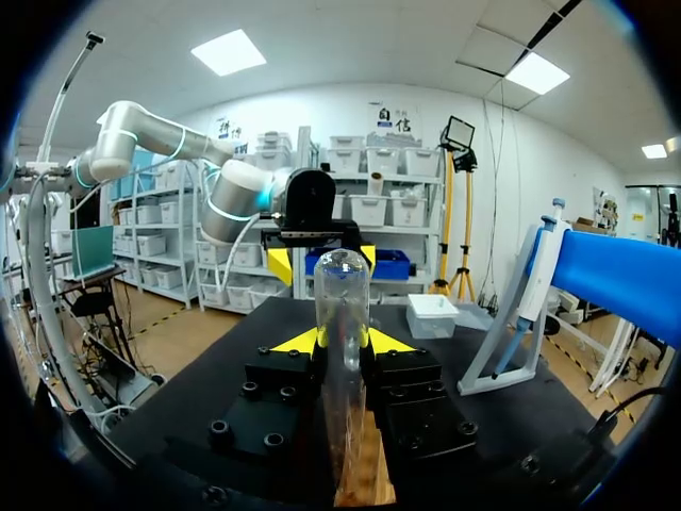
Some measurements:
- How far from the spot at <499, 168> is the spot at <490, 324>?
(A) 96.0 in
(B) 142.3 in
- A
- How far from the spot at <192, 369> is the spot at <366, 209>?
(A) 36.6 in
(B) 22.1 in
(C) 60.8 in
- C
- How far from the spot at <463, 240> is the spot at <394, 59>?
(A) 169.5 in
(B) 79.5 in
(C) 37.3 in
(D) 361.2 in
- B
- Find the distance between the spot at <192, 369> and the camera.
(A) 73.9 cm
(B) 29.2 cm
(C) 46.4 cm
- B
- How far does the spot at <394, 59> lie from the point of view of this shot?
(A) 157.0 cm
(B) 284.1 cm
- A
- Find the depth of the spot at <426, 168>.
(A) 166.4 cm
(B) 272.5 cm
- A
